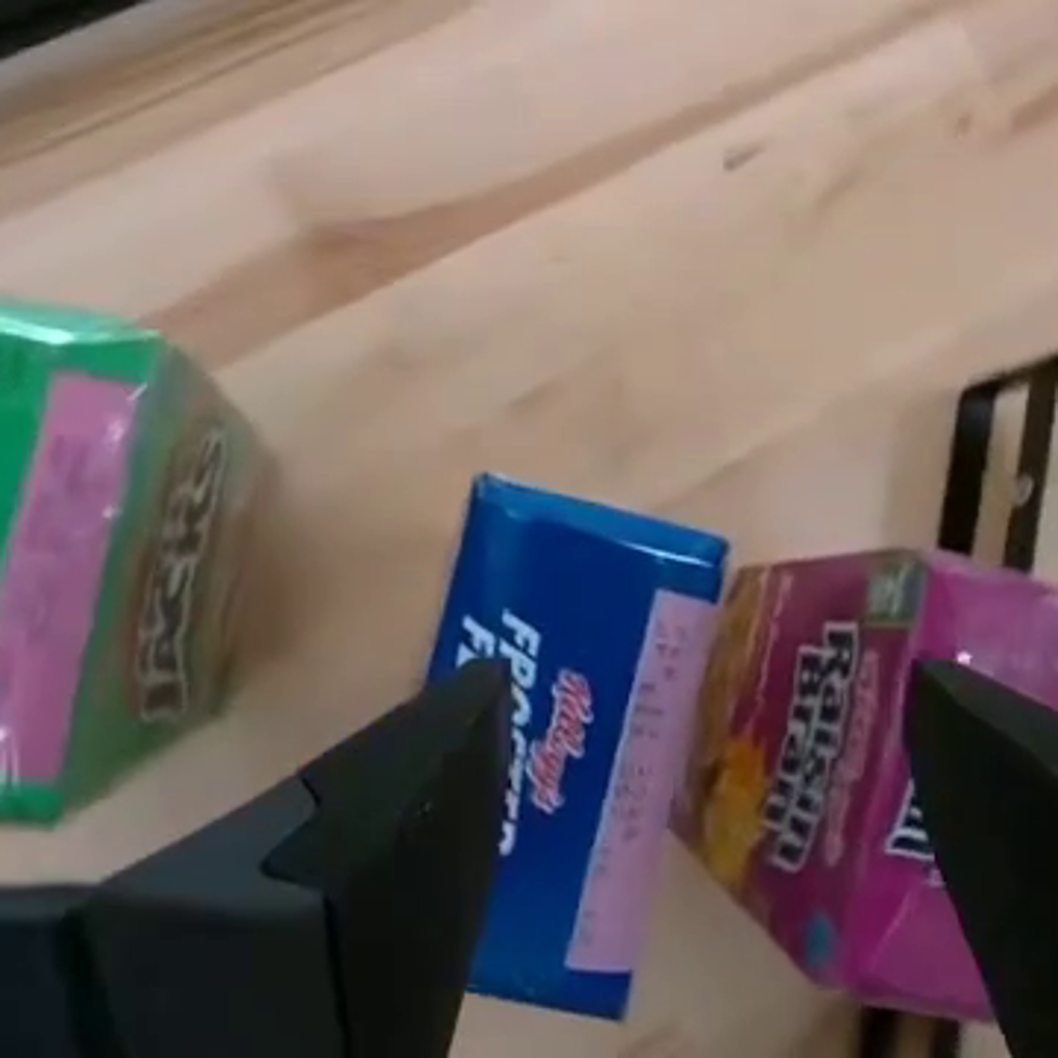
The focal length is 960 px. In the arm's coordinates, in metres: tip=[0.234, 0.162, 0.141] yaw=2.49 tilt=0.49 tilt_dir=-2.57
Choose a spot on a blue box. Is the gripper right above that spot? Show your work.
Blue box: pixel (559, 745)
Where the gripper would land: (670, 690)
Error right in the picture ≈ -0.016 m
Error up in the picture ≈ -0.007 m
Picture right, in the arm's axes = (cos(yaw), sin(yaw)) = (cos(2.49), sin(2.49)) = (-0.795, 0.606)
Picture up, in the arm's axes = (-sin(yaw), cos(yaw)) = (-0.606, -0.795)
Move = error right * picture right + error up * picture up = -0.016 * (-0.795, 0.606) + (-0.007) * (-0.606, -0.795) = (0.017, -0.004) m
New position = tip + move = (0.234, 0.162) + (0.017, -0.004) = (0.251, 0.158) m
Length of the move = sqrt(0.017^2 + (-0.004)^2) = 0.017 m
Lined up (within 0.02 m)? 0.017 < 0.02, so yes
